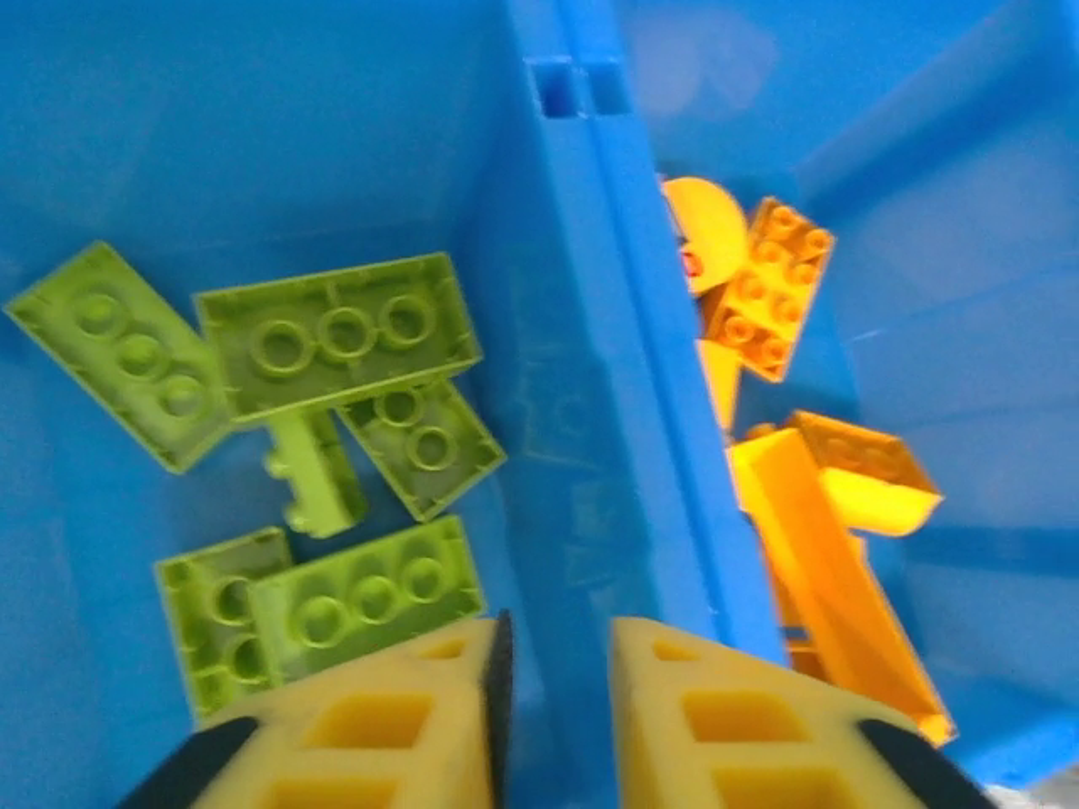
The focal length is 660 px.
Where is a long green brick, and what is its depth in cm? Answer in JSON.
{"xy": [346, 605], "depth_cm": 17.8}
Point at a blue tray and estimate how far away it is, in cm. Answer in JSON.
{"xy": [272, 139], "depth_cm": 15.7}
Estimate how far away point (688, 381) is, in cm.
12.5
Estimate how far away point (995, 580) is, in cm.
22.4
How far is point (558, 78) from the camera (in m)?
0.128
